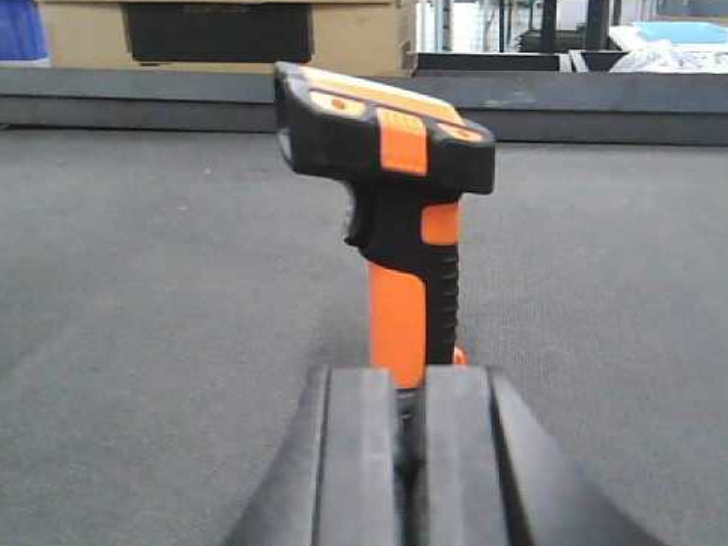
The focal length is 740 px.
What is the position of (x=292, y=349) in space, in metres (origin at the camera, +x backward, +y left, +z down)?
(-0.473, 0.044, 0.048)

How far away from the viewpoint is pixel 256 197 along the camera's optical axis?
2.432 feet

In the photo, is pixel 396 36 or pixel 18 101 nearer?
pixel 396 36

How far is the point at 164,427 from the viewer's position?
40.3cm

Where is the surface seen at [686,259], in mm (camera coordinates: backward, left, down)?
(-574, -254, -10)

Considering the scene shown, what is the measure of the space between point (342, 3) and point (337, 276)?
499 mm

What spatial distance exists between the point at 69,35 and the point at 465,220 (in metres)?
0.64

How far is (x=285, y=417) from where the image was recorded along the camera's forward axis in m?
0.41

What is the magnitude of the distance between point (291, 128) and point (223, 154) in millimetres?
619

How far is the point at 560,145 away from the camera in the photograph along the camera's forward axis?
2.932 feet

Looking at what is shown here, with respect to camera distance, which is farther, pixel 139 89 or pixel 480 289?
pixel 139 89

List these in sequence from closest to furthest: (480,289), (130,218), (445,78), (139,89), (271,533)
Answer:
(271,533) < (480,289) < (130,218) < (445,78) < (139,89)

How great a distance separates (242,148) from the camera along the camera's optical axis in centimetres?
91.5

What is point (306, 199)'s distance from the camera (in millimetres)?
733

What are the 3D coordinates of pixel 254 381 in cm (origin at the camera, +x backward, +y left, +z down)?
(-44.0, 6.2, 6.2)

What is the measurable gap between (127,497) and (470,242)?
35.1 cm

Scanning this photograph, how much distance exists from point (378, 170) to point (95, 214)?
0.47 meters

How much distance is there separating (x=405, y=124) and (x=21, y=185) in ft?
2.03

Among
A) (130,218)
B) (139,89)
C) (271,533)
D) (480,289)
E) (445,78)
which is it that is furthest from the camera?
(139,89)

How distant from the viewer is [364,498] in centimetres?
8.6

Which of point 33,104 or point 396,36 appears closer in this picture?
point 396,36

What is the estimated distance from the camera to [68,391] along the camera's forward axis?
43.8 centimetres

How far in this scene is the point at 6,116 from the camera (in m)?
1.04
